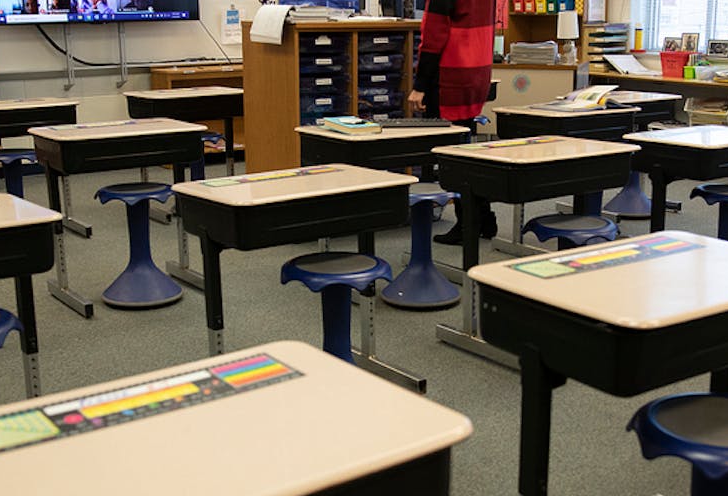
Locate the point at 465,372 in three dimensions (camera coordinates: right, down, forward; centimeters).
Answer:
(38, 46, 362)

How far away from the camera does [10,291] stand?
4714mm

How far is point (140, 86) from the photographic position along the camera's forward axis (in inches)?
302

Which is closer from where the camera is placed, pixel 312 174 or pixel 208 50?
pixel 312 174

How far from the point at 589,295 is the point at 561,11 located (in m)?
7.30

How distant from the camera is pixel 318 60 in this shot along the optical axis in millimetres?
5615

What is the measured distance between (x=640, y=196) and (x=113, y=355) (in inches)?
139

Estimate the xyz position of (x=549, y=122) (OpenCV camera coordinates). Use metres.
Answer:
(0.97, -0.65, 5.10)

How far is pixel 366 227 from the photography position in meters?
3.12

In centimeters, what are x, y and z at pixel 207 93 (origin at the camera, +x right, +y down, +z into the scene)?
(-89, -88, 565)

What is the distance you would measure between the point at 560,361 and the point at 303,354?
1.74 ft

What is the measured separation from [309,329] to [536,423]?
7.25 feet

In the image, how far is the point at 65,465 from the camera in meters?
1.27

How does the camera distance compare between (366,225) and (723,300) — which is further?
(366,225)

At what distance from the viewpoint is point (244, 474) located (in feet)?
4.06

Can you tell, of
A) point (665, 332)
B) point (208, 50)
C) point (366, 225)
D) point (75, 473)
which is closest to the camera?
point (75, 473)

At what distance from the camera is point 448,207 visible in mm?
6201

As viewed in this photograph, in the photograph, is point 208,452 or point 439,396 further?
point 439,396

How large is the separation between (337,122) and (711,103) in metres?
4.34

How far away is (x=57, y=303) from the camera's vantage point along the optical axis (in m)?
4.57

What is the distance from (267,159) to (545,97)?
2.87 m

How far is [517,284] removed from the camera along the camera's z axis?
1953mm

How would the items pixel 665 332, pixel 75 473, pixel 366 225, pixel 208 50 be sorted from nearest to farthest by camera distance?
pixel 75 473
pixel 665 332
pixel 366 225
pixel 208 50
